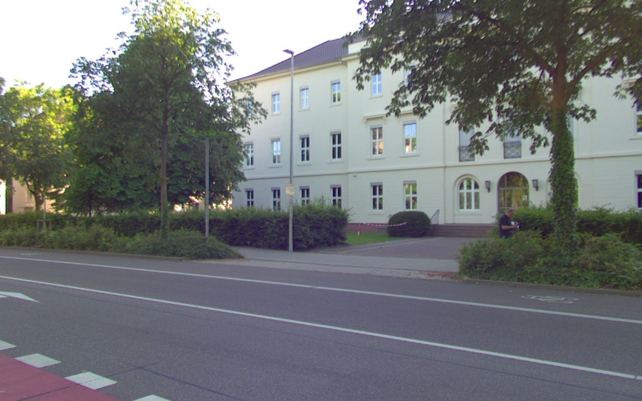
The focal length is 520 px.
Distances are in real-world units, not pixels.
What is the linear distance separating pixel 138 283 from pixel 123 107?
34.6 ft

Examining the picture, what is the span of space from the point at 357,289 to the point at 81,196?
91.2ft

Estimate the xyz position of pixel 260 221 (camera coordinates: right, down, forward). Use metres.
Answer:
(-2.76, 0.92, 23.53)

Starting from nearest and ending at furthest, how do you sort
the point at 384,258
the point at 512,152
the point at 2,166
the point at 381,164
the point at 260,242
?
the point at 384,258
the point at 260,242
the point at 2,166
the point at 512,152
the point at 381,164

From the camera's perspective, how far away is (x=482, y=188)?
33.8 metres

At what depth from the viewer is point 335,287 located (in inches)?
436

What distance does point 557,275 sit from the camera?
38.5 feet

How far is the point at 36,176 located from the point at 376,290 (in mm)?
20957

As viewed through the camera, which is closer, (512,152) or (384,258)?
(384,258)

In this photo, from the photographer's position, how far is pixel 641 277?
1092 centimetres

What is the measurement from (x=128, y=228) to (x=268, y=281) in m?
19.4

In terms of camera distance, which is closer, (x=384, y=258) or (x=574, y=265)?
(x=574, y=265)

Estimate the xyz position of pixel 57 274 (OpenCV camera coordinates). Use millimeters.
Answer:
(-6748, 1850, 12798)

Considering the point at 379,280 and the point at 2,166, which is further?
the point at 2,166

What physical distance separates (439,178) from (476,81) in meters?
21.1

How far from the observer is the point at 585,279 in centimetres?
1130

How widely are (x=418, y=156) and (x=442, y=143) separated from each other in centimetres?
186

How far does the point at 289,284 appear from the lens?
1159cm

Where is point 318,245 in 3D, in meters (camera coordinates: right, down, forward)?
(-0.15, 1.99, 23.62)

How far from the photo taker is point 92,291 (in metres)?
9.79

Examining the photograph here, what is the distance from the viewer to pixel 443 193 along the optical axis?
35130 millimetres

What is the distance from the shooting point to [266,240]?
76.4 feet

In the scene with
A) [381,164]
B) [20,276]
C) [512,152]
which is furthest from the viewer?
[381,164]
